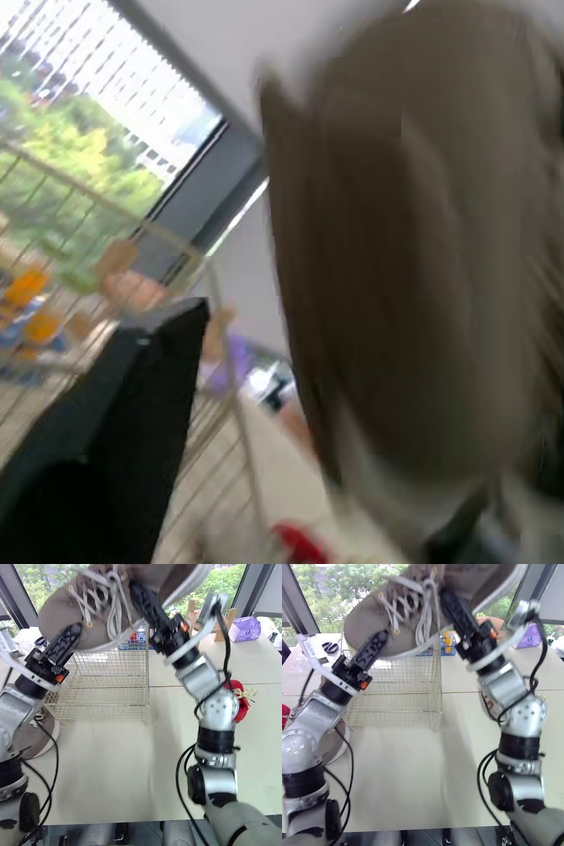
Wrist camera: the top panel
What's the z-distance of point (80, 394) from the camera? 7 cm
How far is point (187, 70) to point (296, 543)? 73 cm
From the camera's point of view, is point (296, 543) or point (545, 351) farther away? point (296, 543)
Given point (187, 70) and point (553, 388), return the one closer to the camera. point (553, 388)
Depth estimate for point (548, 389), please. 8 cm
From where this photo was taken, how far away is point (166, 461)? 8 cm
